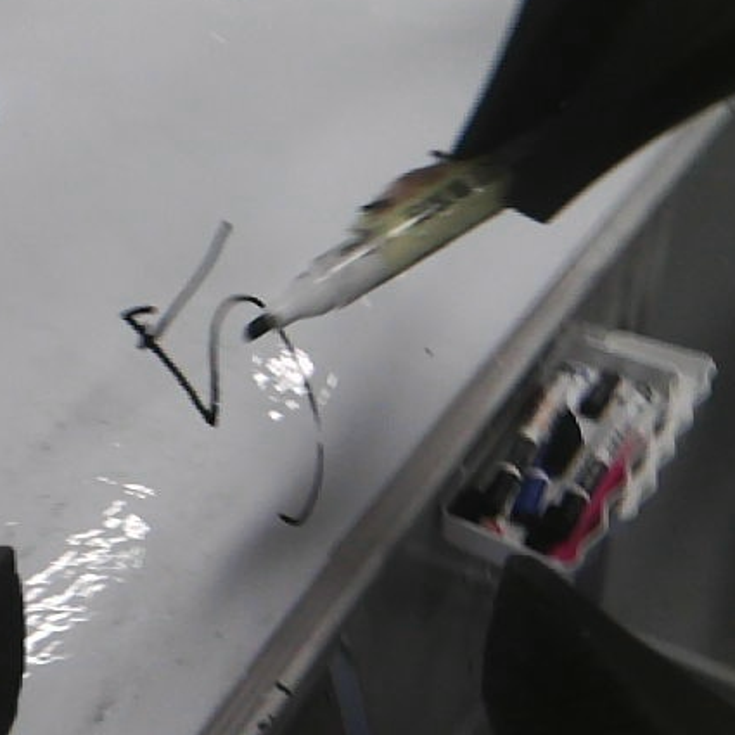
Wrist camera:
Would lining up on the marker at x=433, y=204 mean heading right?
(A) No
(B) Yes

(B)

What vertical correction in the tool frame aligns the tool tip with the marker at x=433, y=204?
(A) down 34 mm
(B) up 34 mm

(B)

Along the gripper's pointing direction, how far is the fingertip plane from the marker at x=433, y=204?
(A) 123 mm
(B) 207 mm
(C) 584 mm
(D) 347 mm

(A)

